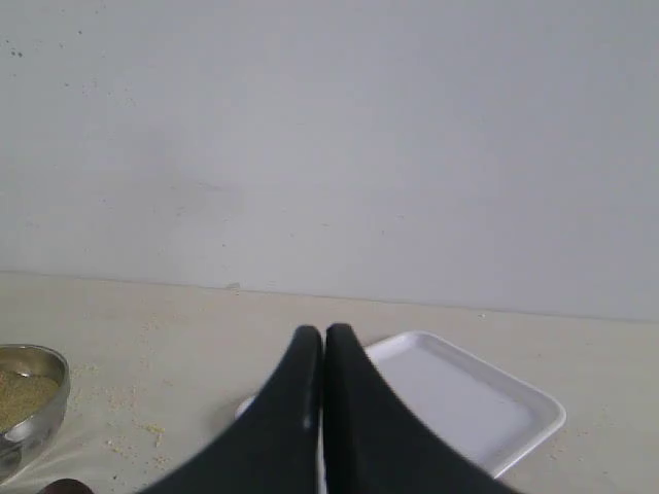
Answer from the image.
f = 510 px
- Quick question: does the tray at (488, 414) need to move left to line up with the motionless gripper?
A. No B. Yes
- B
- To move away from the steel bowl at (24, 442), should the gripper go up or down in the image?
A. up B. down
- A
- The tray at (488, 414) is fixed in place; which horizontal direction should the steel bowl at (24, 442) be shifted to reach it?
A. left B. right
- B
